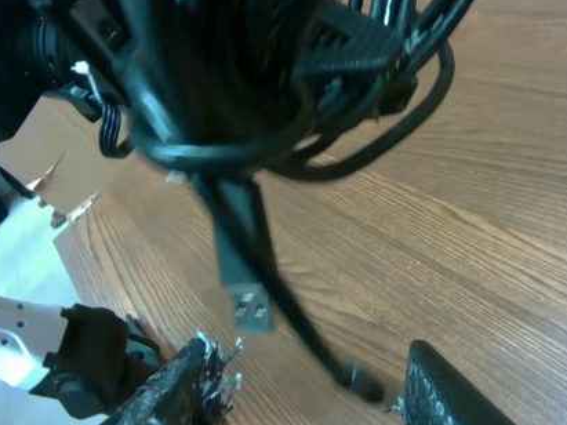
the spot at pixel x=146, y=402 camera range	6.9 cm
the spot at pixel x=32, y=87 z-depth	24.0 cm
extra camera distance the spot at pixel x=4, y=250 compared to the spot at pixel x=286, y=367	253.8 cm
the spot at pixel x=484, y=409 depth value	6.3 cm
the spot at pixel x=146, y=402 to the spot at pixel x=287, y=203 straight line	60.2 cm
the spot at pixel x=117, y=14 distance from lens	15.1 cm
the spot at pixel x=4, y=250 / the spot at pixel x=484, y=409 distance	349.3 cm
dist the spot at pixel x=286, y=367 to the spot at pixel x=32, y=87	37.4 cm
